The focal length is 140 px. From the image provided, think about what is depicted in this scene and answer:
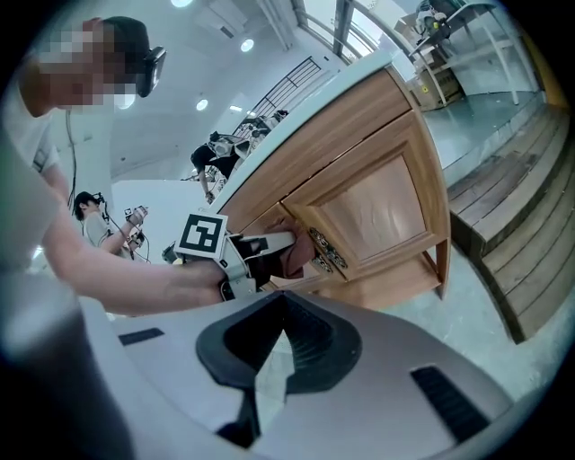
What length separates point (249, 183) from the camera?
9.73 inches

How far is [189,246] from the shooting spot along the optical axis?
0.159 metres

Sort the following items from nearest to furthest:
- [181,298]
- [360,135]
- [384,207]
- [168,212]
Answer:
[181,298] → [360,135] → [384,207] → [168,212]

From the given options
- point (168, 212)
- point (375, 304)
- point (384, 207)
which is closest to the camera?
point (384, 207)

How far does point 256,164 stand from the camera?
0.734 ft

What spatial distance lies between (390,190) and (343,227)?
0.109m

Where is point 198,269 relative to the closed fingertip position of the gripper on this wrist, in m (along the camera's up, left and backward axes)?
(-0.005, 0.113, -0.053)

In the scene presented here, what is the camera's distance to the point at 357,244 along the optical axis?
0.876 feet

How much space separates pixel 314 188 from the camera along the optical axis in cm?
22.5

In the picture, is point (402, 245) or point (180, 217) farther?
point (180, 217)

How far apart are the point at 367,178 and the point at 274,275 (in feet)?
0.776

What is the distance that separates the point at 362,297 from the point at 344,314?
550 mm

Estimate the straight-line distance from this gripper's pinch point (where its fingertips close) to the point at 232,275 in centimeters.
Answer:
10.0

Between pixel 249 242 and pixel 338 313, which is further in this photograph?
pixel 249 242

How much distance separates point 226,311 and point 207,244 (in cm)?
12.6

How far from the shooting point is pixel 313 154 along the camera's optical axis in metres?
0.197

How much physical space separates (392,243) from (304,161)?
0.243 m

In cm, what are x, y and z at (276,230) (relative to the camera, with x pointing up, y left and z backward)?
(-0.7, 2.0, -24.8)

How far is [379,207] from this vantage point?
0.214m

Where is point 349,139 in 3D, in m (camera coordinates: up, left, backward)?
(0.130, -0.092, -0.171)

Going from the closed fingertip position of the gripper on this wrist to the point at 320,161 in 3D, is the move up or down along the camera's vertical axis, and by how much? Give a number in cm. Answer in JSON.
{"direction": "up", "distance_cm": 15.7}

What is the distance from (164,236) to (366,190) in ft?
12.778

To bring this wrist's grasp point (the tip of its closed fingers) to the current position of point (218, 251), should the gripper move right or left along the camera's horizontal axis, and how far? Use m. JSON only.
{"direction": "left", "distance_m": 0.085}

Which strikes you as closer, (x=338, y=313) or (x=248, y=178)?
(x=338, y=313)

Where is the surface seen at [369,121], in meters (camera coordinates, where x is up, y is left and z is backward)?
(0.151, -0.119, -0.148)

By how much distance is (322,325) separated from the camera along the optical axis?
0.063 metres

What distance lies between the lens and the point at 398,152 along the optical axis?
157 mm
